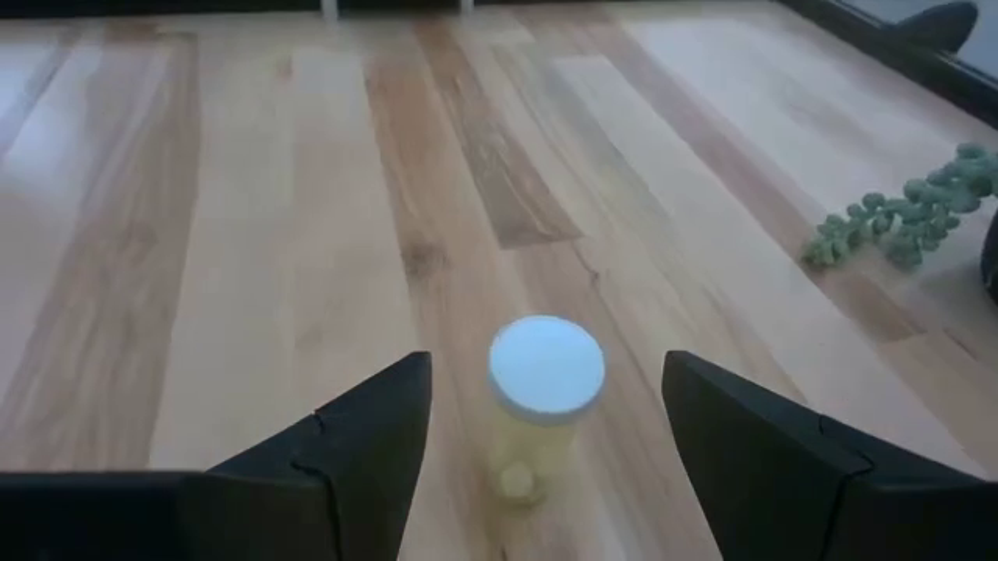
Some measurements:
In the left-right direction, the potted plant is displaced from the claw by 17.8 cm right.
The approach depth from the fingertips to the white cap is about 0.5 cm.
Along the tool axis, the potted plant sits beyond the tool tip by 13.0 cm.
